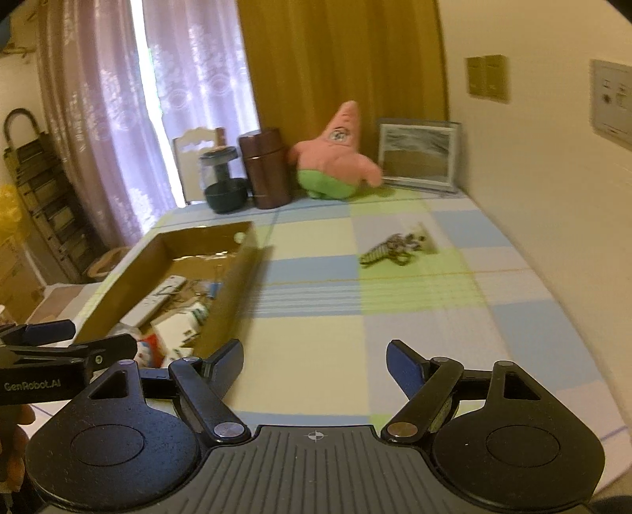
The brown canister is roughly 100 mm across.
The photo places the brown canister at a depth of 641 mm.
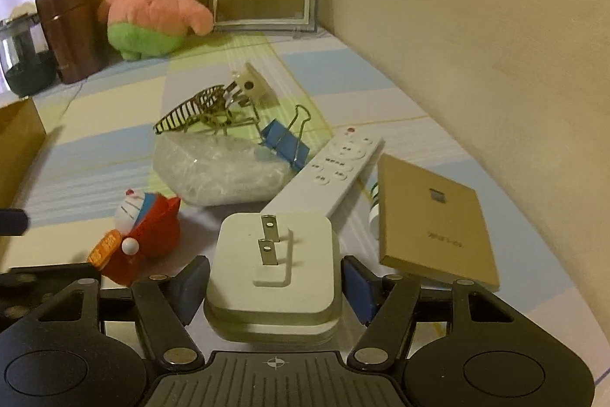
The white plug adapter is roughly 50 mm across.
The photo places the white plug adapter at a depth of 115 mm.
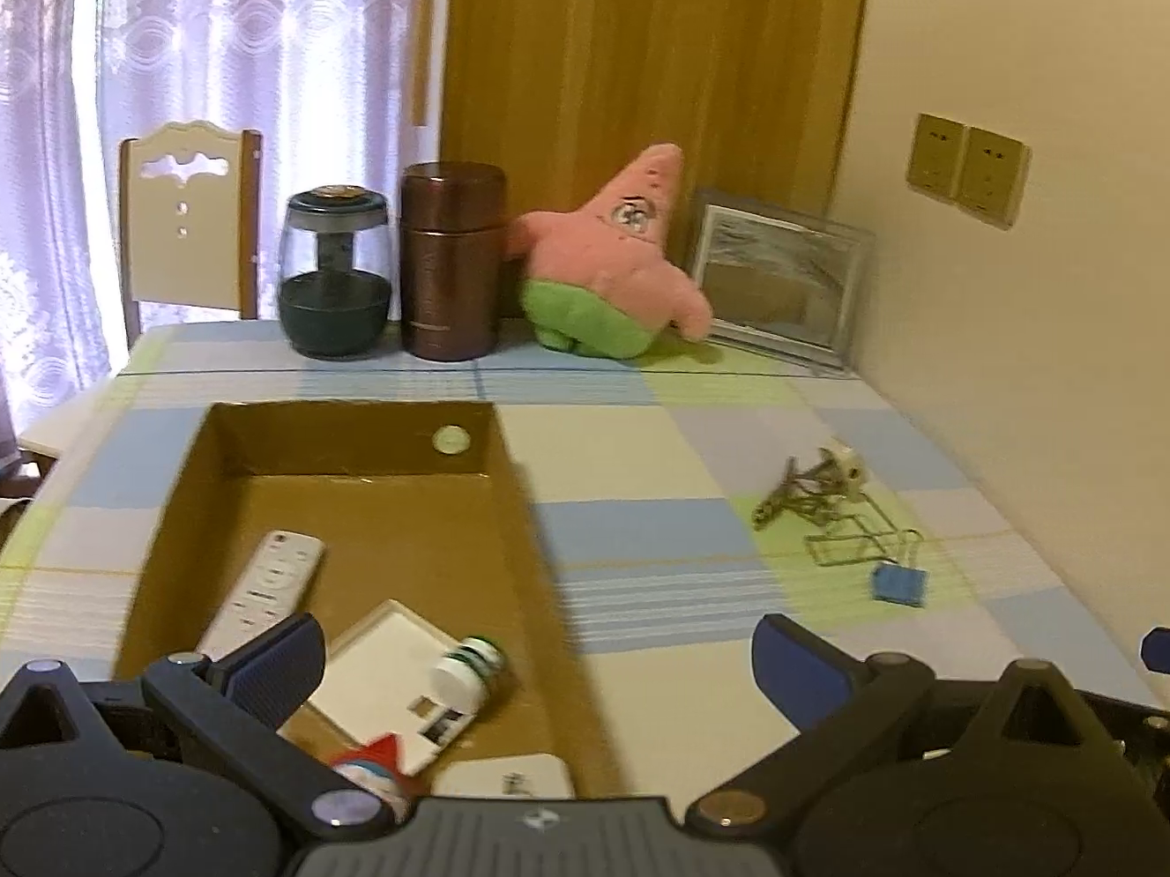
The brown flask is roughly 102 mm across.
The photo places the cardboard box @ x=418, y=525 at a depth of 448 mm.
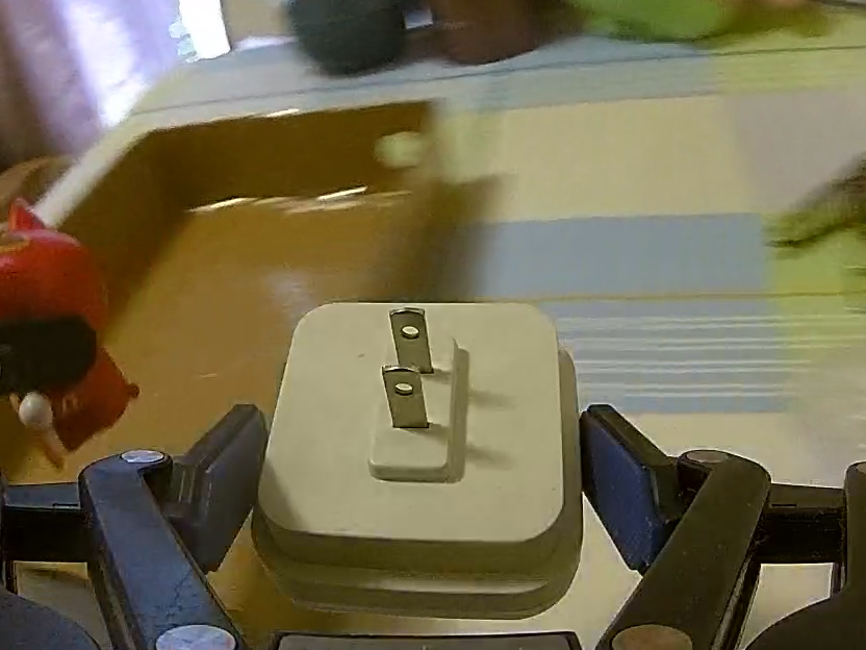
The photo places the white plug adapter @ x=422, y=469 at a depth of 115 mm.
